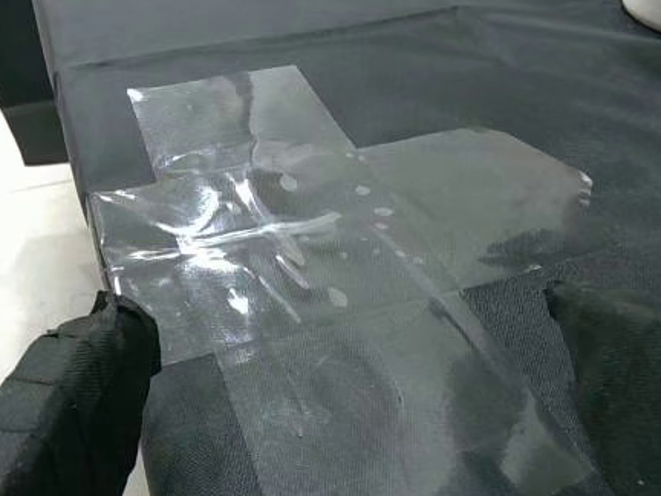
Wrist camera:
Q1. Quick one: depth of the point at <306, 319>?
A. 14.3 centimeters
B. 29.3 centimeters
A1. A

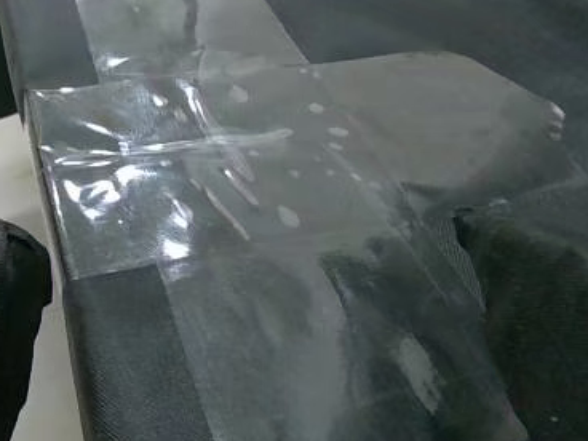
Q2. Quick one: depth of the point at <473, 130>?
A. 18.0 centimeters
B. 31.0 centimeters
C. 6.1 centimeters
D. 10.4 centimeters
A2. A

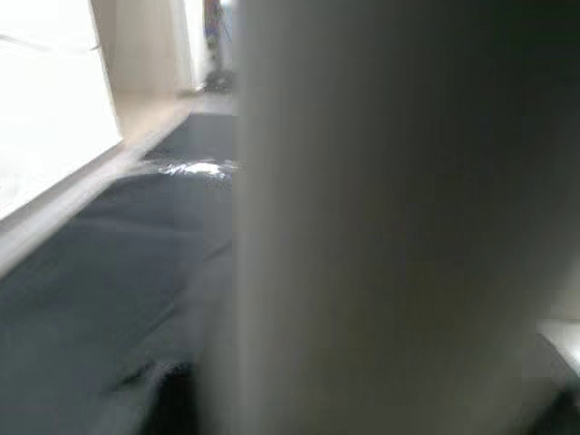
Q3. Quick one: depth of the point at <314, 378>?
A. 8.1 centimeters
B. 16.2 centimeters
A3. A

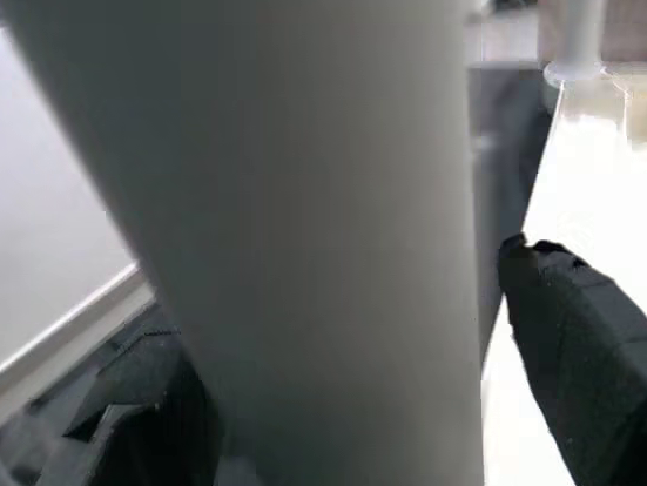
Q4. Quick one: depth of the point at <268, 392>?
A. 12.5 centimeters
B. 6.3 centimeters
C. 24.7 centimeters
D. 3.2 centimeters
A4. B

